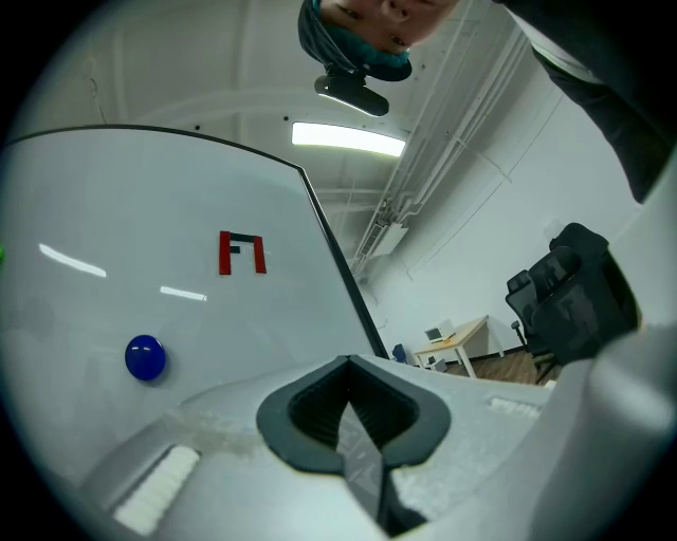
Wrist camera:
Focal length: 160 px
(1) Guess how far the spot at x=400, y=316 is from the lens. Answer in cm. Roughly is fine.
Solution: 397 centimetres
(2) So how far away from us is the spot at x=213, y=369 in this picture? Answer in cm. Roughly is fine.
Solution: 9 centimetres
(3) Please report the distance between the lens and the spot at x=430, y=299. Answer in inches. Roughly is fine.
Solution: 121 inches
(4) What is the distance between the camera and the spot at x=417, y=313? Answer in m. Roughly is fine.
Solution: 3.44 metres
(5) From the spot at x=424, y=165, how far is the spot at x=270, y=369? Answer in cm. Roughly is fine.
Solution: 311 centimetres
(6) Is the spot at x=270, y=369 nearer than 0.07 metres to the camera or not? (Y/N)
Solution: N
